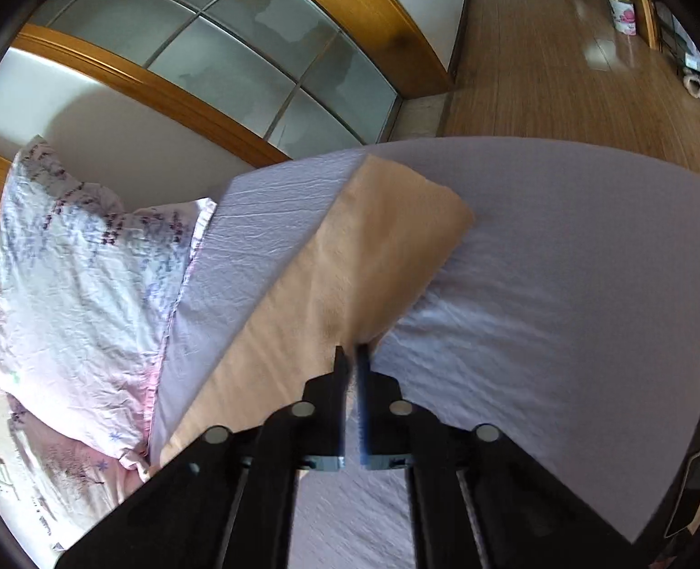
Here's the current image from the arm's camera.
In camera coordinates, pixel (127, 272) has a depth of 256 millimeters.
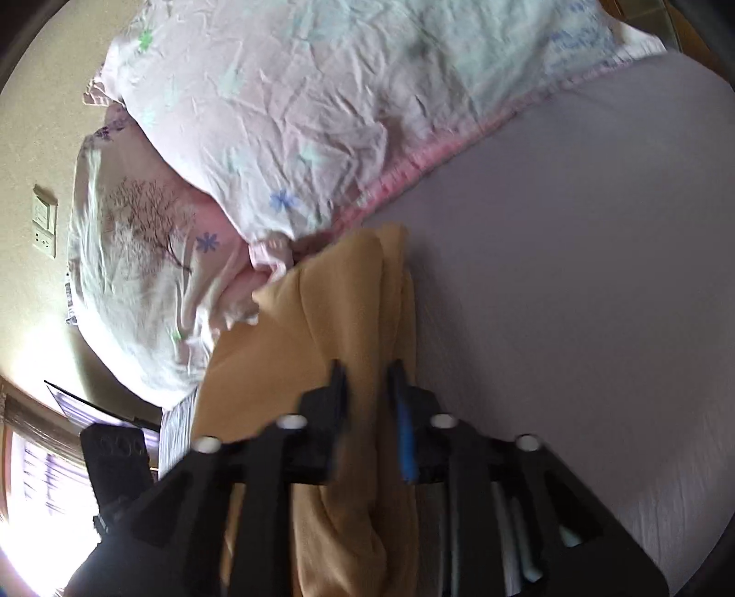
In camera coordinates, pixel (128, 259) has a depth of 235 millimeters.
